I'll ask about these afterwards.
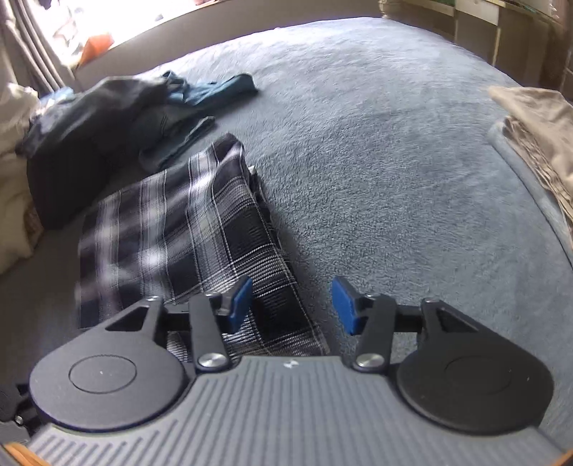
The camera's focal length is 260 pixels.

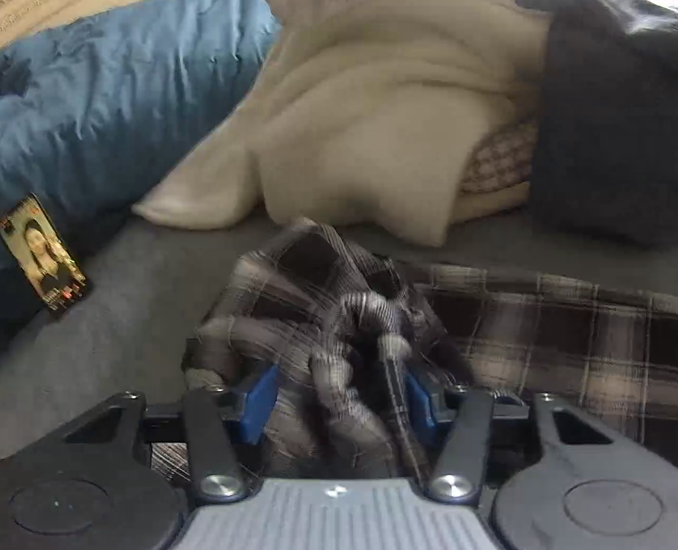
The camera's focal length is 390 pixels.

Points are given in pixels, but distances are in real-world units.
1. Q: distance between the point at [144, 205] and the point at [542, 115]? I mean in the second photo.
A string stretched from the point at [144, 205] to the point at [542, 115] would measure 48.1 centimetres.
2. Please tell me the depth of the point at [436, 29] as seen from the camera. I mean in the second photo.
The camera depth at the point at [436, 29] is 21.5 centimetres.
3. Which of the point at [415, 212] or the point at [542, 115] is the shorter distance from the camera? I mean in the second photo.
Of the point at [415, 212] and the point at [542, 115], nearest the camera position is the point at [542, 115].
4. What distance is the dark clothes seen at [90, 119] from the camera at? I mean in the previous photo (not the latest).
The camera's distance to the dark clothes seen at [90, 119] comes out to 28.0 centimetres.
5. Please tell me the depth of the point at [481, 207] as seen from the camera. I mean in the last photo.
The z-distance from the camera to the point at [481, 207] is 23.6 centimetres.
